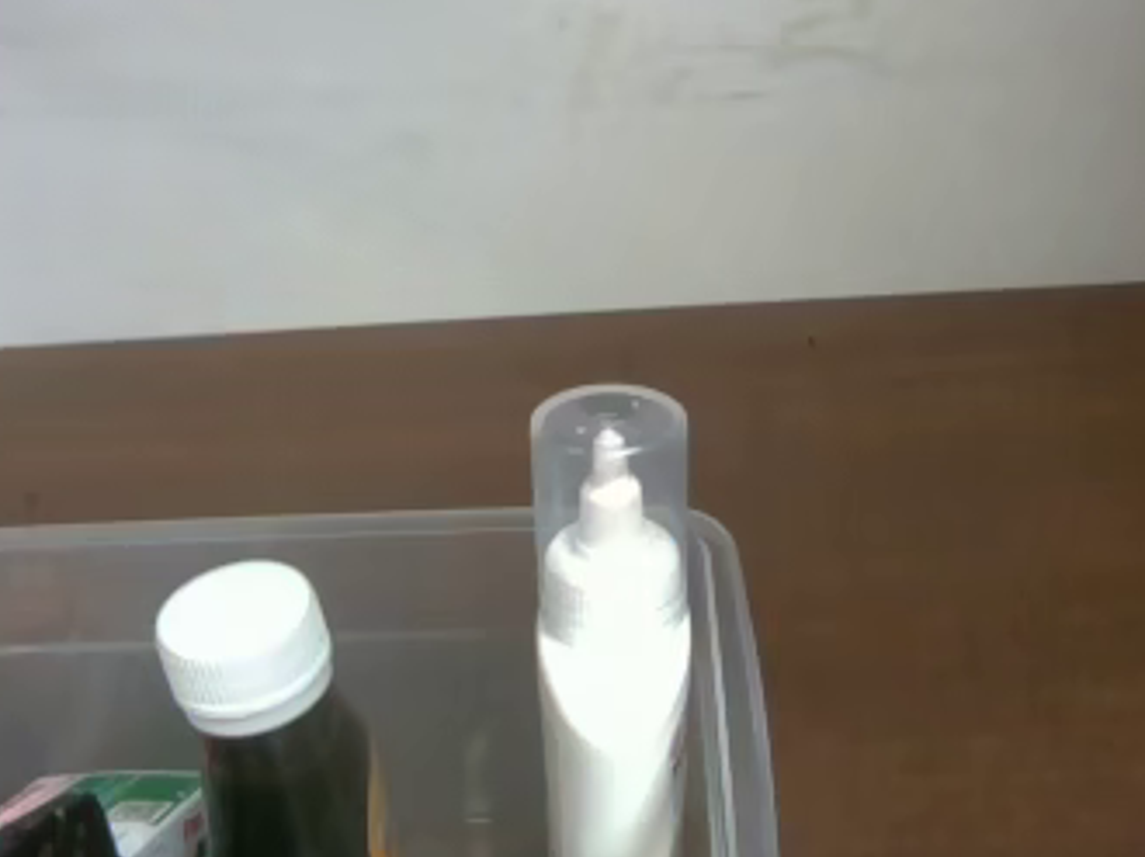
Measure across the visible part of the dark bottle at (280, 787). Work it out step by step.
Real size: about 3.1 cm
Opposite edges: (209, 806), (374, 764)
Size in the image = sqrt((374 - 209)^2 + (806 - 764)^2) = 170 px
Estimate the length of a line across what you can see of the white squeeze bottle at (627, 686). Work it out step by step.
Real size: about 2.7 cm
Opposite edges: (543, 688), (685, 685)
Size in the image = sqrt((685 - 543)^2 + (688 - 685)^2) = 142 px
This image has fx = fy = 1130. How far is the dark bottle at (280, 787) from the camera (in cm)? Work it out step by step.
Distance = focal length * real size / size in the image = 1130 * 3.1 / 170 = 20.6 cm
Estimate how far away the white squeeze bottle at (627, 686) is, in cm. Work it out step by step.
Distance = focal length * real size / size in the image = 1130 * 2.7 / 142 = 21.5 cm
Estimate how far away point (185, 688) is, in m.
0.20
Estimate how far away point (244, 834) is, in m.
0.20
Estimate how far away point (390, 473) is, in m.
0.48
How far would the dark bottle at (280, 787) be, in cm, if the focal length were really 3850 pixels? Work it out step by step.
Distance = focal length * real size / size in the image = 3850 * 3.1 / 170 = 70.2 cm
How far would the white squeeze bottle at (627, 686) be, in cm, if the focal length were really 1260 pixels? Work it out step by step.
Distance = focal length * real size / size in the image = 1260 * 2.7 / 142 = 24.0 cm
